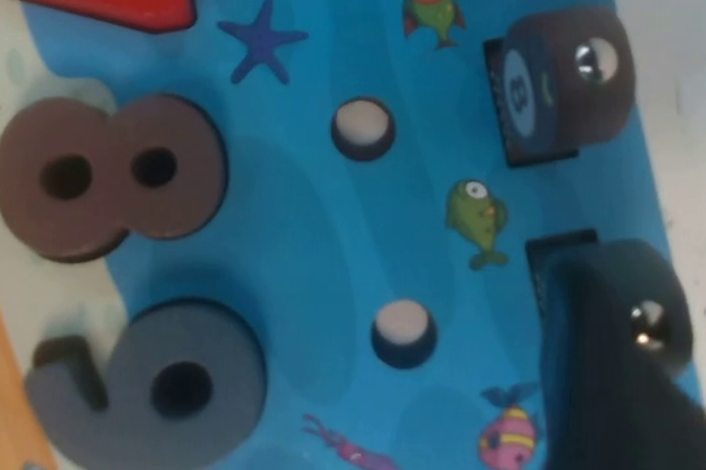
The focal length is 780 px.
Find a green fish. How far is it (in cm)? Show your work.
Pixel: (476, 215)
Edges: (476, 181), (476, 270)
Size in the image = 270 - 181 = 89 px
Real size ≈ 1.7 cm
Distance from the camera = focal length * real size / size in the image = 780 * 1.7 / 89 = 14.9 cm
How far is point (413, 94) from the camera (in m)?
0.15
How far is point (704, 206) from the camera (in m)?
0.16
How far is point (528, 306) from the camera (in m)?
0.15
